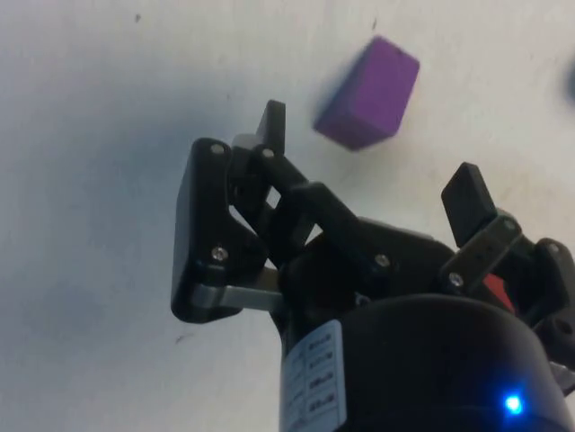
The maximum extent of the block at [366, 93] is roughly 2.2 in.
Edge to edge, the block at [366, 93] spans 1.4 in.
